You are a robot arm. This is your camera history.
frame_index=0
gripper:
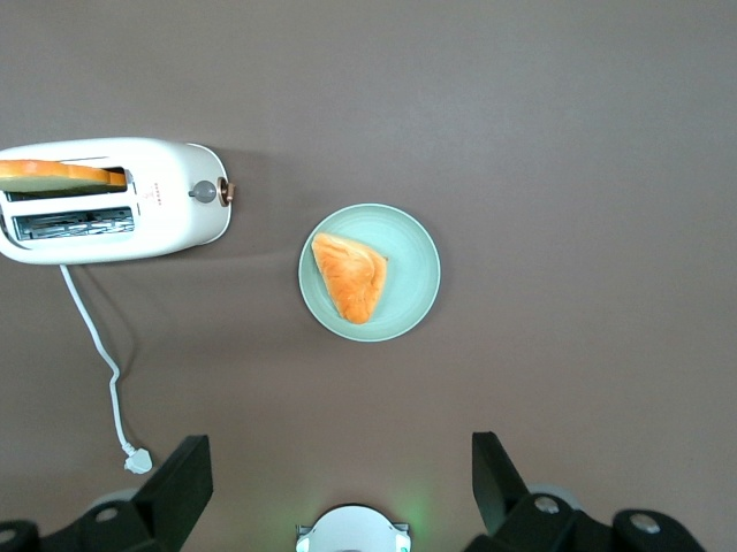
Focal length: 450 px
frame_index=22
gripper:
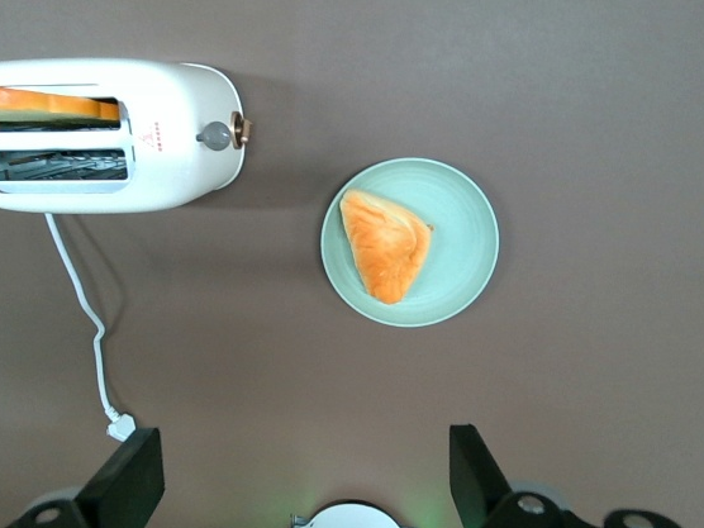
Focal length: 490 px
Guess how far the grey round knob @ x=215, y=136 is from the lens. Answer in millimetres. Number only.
403
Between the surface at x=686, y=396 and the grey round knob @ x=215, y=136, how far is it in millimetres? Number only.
632
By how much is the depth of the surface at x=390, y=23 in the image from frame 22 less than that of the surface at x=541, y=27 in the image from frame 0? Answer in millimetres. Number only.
84
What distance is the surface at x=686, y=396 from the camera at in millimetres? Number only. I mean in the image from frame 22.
614
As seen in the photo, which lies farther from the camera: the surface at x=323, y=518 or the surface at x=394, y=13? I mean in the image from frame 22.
surface at x=323, y=518
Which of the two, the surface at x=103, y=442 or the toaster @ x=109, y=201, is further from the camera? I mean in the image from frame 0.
surface at x=103, y=442
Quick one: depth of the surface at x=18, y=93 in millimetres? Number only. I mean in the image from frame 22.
328
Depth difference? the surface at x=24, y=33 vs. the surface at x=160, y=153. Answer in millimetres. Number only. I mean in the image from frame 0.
116
